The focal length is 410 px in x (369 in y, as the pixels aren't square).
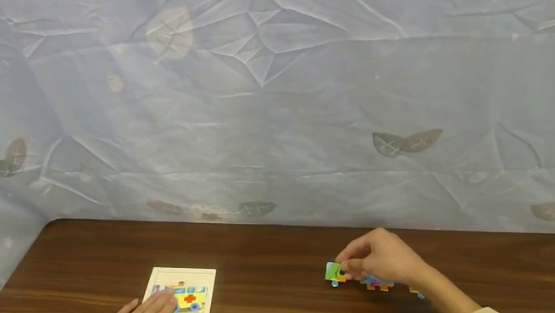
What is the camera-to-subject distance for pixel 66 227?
768 mm

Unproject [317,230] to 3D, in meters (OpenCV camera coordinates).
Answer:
(0.072, 0.155, 0.769)

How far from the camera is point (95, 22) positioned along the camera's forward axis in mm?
479

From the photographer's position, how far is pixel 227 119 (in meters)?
0.573

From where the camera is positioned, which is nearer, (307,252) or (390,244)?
(390,244)

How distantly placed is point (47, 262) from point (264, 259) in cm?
39.4

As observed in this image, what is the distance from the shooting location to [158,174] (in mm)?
659

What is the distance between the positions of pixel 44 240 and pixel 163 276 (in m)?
0.276

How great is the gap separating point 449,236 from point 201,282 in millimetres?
458

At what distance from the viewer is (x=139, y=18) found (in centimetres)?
48.0

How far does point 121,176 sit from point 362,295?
1.461ft

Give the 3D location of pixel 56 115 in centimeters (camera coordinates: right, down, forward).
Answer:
(-32.6, -6.8, 56.9)

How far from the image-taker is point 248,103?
554mm

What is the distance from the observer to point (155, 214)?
2.493 ft

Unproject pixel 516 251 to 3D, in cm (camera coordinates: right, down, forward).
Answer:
(40.0, 18.2, 75.2)

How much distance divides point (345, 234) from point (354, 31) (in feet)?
1.373

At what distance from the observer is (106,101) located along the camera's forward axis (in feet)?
1.820

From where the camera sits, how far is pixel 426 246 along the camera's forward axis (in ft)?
2.506

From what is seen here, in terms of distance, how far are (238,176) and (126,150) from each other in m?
0.184
